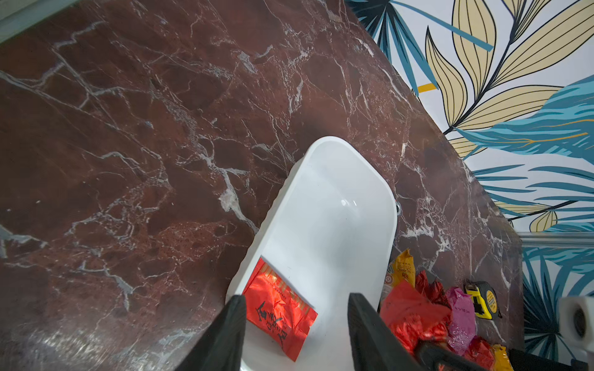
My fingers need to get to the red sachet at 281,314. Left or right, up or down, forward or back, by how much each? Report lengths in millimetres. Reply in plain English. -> 17 mm left, 142 mm down and 86 mm forward, gripper frame.
